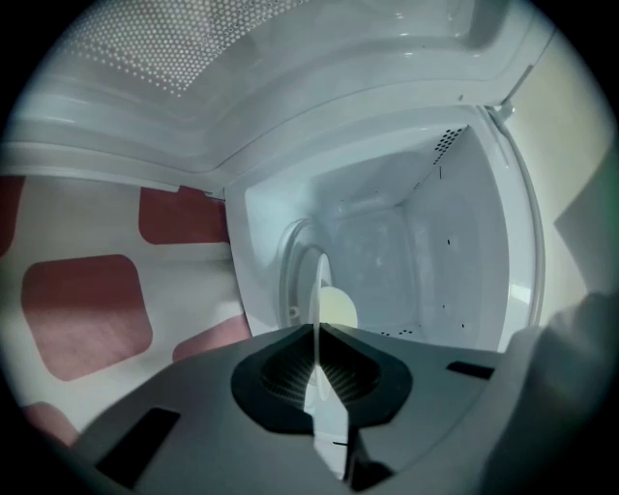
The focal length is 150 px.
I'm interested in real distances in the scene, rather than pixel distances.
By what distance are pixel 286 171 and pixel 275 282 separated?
0.302 feet

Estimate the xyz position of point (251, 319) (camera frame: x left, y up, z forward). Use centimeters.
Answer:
(5.3, -6.2, 12.0)

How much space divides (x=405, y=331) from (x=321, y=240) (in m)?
0.28

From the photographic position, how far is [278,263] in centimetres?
13.4

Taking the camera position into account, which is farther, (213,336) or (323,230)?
(323,230)

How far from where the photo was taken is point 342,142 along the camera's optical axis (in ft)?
0.26

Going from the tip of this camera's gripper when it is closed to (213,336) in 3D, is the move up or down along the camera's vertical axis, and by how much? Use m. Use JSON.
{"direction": "down", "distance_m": 0.023}

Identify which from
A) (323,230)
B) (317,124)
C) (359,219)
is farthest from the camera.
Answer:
(359,219)

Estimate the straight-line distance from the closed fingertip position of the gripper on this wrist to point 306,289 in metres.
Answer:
0.07

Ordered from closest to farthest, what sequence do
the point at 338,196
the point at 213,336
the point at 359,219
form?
the point at 213,336 → the point at 338,196 → the point at 359,219

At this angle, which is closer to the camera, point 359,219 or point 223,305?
point 223,305

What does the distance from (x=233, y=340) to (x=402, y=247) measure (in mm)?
338

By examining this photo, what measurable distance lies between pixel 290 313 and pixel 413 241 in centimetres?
27.6

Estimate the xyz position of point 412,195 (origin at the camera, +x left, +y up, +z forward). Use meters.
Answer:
(-0.167, 0.092, 0.205)

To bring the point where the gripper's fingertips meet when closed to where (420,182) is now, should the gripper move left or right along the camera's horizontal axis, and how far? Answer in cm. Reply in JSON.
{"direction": "right", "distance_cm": 13.5}

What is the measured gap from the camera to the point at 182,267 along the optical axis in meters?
0.10

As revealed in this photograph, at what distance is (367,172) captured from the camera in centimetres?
16.7

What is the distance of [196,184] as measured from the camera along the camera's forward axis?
0.09 m

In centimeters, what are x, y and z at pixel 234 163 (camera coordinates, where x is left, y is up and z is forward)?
(5.2, 6.0, 8.4)

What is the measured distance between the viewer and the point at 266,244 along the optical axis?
0.13m

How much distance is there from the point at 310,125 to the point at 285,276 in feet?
0.40

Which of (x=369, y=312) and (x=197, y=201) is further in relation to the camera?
(x=369, y=312)

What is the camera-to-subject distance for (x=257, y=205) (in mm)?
122

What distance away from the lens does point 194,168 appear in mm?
74

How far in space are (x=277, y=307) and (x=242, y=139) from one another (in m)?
0.12

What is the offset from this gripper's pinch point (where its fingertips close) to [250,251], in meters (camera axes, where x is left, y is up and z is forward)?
(0.057, 0.053, 0.004)

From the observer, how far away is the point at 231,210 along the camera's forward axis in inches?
4.66
